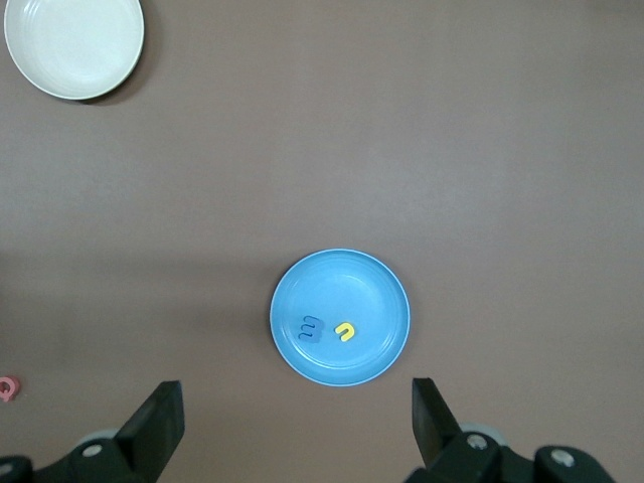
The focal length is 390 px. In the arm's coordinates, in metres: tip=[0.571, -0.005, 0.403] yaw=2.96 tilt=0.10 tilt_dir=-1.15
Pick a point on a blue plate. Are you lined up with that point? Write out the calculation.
Blue plate: at (372, 293)
Where the gripper would land: (329, 274)
Error right in the picture ≈ 0.061 m
Error up in the picture ≈ -0.028 m
Picture right, in the arm's axes = (cos(yaw), sin(yaw)) = (cos(2.96), sin(2.96)) = (-0.984, 0.181)
Picture up, in the arm's axes = (-sin(yaw), cos(yaw)) = (-0.181, -0.984)
Move = error right × picture right + error up × picture up = 0.061 × (-0.984, 0.181) + (-0.028) × (-0.181, -0.984) = (-0.055, 0.039) m
Target = tip + move = (0.571, -0.005) + (-0.055, 0.039) = (0.516, 0.034) m
Length of the move = √((-0.055)² + 0.039²) = 0.067 m
Lined up (within 0.02 m)? 0.067 ≥ 0.02, so no
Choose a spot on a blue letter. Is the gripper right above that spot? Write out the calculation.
Blue letter: at (311, 329)
Where the gripper would land: (329, 274)
Error right in the picture ≈ -0.028 m
Error up in the picture ≈ -0.080 m
Picture right, in the arm's axes = (cos(yaw), sin(yaw)) = (cos(2.96), sin(2.96)) = (-0.984, 0.181)
Picture up, in the arm's axes = (-sin(yaw), cos(yaw)) = (-0.181, -0.984)
Move = error right × picture right + error up × picture up = -0.028 × (-0.984, 0.181) + (-0.080) × (-0.181, -0.984) = (0.042, 0.074) m
Target = tip + move = (0.571, -0.005) + (0.042, 0.074) = (0.613, 0.069) m
Length of the move = √(0.042² + 0.074²) = 0.085 m
Lined up (within 0.02 m)? 0.085 ≥ 0.02, so no
